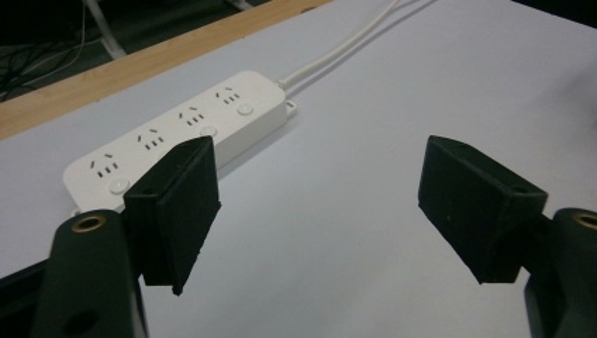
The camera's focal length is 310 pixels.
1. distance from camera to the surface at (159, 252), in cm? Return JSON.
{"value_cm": 7.5}
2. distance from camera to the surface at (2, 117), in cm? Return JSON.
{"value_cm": 35.3}
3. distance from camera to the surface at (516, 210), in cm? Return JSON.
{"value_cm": 7.3}
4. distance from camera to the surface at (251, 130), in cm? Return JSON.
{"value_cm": 28.7}
